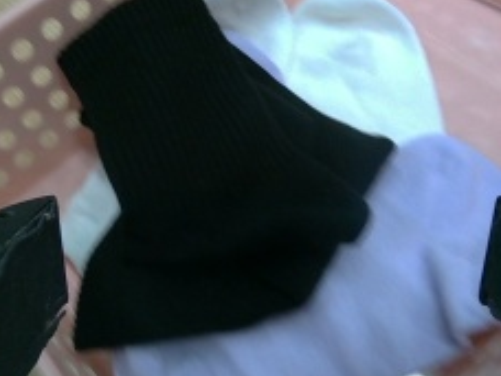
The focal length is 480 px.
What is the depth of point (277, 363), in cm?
17.7
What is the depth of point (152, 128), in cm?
18.9
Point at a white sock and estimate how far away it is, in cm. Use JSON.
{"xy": [359, 73], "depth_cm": 24.1}
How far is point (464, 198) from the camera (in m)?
0.197
